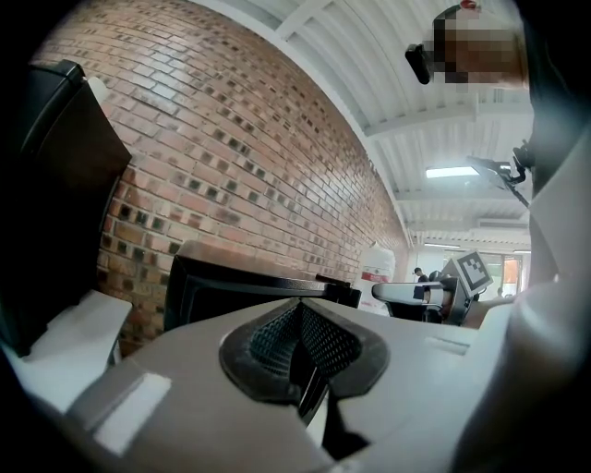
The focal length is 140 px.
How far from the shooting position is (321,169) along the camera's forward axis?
0.888m

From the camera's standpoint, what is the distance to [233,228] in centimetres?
54.3

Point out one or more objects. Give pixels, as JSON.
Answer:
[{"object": "shelf", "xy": [309, 397]}]

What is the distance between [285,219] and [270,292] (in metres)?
0.527

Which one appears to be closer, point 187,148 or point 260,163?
point 187,148

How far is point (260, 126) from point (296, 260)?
74.3 cm

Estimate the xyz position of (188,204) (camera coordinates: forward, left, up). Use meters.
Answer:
(0.424, 0.392, 0.103)

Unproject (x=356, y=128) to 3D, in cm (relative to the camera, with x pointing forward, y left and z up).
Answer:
(125.3, -65.3, 114.9)

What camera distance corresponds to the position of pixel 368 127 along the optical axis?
145.6cm

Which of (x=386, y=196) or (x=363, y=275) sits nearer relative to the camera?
(x=363, y=275)

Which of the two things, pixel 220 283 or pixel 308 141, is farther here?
pixel 308 141

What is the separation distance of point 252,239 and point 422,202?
3.544m

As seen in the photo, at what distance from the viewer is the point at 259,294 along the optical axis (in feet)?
0.691

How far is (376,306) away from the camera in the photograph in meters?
0.834

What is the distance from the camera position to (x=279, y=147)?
2.164 ft

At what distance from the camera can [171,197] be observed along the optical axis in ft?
1.246

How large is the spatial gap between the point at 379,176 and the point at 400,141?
0.608 metres

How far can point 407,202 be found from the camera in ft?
8.499
